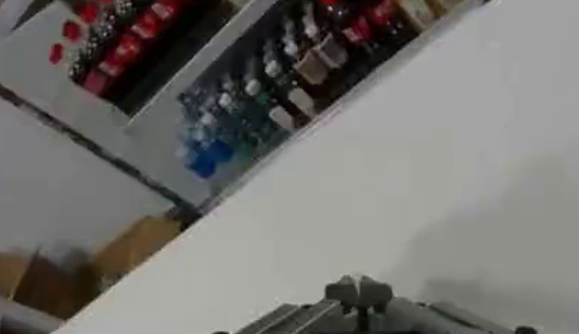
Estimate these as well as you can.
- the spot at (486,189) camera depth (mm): 234
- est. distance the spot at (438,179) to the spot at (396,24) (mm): 922
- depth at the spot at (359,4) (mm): 1088
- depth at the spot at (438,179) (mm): 264
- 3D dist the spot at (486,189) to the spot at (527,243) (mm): 41
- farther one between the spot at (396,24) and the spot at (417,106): spot at (396,24)
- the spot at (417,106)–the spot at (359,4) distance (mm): 843
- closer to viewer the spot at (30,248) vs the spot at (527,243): spot at (527,243)
